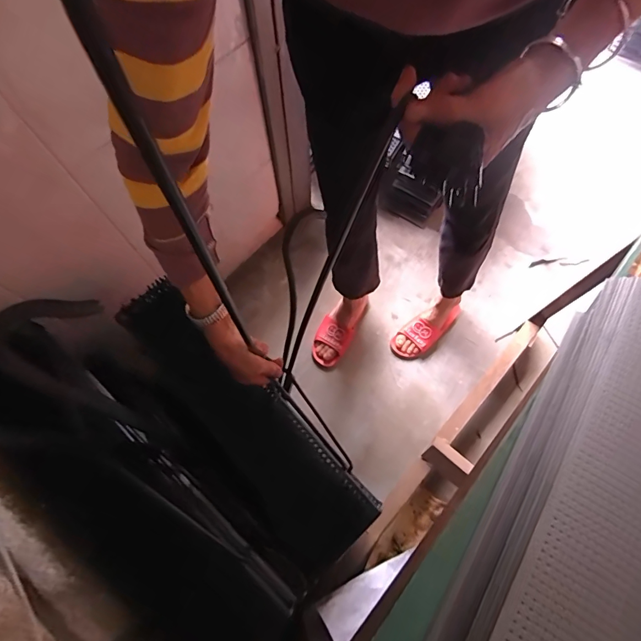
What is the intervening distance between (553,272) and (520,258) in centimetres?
12.2

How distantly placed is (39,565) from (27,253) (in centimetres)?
46.9

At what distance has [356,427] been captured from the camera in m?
1.022

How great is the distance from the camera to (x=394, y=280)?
125.9 centimetres

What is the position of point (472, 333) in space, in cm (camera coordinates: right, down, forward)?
(44.1, 3.8, 116.3)

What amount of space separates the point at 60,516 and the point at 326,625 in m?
0.514

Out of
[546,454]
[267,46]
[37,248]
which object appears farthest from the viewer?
[267,46]

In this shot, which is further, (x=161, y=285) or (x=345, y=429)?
(x=345, y=429)

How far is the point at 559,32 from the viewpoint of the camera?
0.325m

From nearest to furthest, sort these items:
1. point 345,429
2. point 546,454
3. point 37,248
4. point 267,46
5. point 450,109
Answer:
1. point 450,109
2. point 546,454
3. point 37,248
4. point 267,46
5. point 345,429

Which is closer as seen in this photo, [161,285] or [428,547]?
[428,547]

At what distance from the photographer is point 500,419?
1.053 m

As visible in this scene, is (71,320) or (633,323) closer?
(633,323)

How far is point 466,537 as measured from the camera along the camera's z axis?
45.6 centimetres

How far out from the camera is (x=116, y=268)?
771mm

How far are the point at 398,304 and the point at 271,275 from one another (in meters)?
0.399

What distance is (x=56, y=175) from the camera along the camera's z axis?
648 millimetres

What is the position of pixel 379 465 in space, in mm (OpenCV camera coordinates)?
(152, 375, 1036)

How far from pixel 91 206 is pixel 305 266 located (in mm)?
672

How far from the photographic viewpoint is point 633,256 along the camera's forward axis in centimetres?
58.1

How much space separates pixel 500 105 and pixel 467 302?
3.085ft

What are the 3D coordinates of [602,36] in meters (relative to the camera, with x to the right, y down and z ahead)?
(0.218, -0.220, 0.310)

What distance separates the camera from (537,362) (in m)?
1.104
